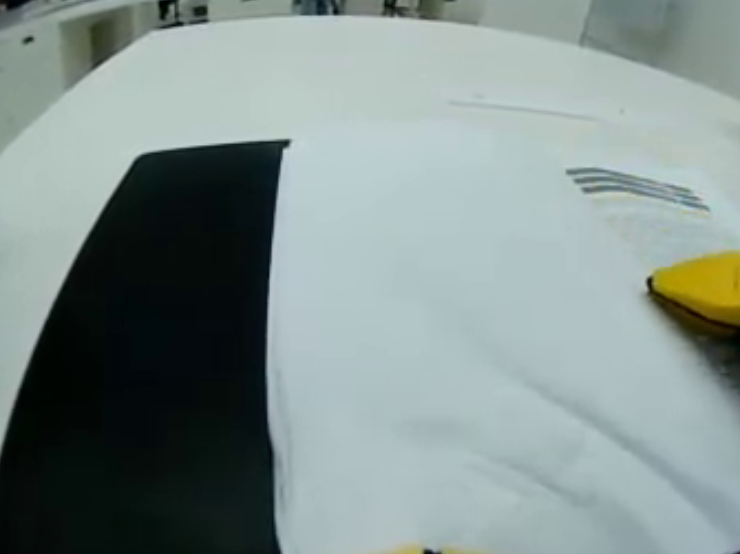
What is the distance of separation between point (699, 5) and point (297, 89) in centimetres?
303.7

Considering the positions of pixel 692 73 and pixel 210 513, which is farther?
pixel 692 73

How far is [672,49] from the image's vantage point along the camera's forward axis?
7.625ft

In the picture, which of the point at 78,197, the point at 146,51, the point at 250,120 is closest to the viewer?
the point at 78,197

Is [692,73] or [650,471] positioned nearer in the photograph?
[650,471]

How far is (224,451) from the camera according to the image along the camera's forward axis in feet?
0.452

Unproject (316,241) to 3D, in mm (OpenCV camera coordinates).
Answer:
(-26, -17, 224)

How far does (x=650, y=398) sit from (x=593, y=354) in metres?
0.030

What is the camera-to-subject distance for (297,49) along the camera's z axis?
57.8cm

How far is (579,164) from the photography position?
314mm

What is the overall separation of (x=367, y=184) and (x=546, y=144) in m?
0.178

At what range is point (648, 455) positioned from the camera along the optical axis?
0.428ft

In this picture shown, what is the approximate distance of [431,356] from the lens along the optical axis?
16.7 cm

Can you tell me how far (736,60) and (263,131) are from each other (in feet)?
9.548

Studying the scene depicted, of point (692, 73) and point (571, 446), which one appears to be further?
point (692, 73)

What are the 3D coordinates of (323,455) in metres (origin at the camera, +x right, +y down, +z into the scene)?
(-0.015, 0.054, 0.135)

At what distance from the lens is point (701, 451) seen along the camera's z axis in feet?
0.427

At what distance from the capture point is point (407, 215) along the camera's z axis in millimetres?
243

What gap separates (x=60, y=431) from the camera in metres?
0.137

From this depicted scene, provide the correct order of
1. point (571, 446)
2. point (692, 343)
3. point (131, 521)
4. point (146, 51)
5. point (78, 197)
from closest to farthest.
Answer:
point (131, 521) → point (571, 446) → point (692, 343) → point (78, 197) → point (146, 51)

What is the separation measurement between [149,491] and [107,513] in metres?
0.017

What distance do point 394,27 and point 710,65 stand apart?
2.528 m

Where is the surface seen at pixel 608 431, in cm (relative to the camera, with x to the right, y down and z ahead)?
(8.2, 5.2, 14.0)
